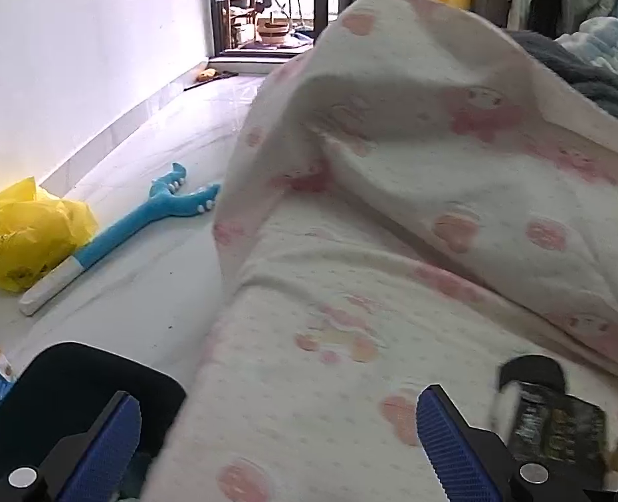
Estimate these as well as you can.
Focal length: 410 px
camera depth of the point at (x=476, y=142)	28.8 cm
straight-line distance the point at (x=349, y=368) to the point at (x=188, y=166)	119.2 cm
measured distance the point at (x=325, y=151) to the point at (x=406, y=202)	8.4 cm
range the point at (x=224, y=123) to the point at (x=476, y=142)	139.8 cm
